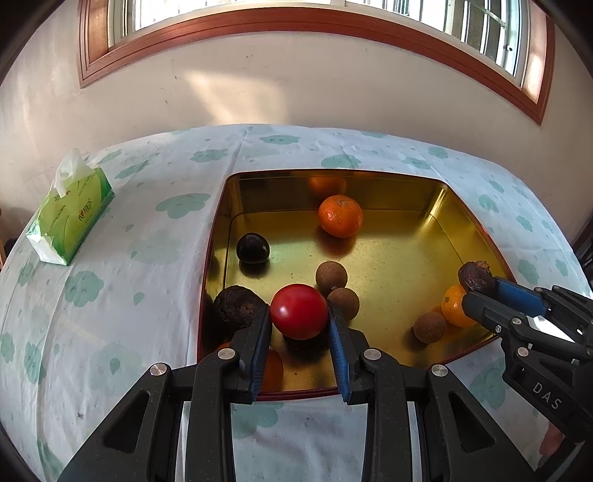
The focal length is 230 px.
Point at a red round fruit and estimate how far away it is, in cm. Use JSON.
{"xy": [300, 310], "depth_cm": 10.2}
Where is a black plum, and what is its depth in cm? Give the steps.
Location: (253, 247)
Edge pixels: (235, 250), (270, 250)
Apparent size = 270 - 235 = 35 px
Real size ≈ 2.7 cm
Distance from the camera = focal length * real size / apparent size = 230 * 2.7 / 35 = 17.7 cm
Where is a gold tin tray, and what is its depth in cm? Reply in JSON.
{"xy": [401, 260], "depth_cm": 19.9}
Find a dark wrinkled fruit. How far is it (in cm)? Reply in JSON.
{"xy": [476, 277], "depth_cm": 12.5}
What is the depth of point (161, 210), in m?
0.232
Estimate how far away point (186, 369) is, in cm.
7.0
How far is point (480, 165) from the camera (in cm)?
40.3
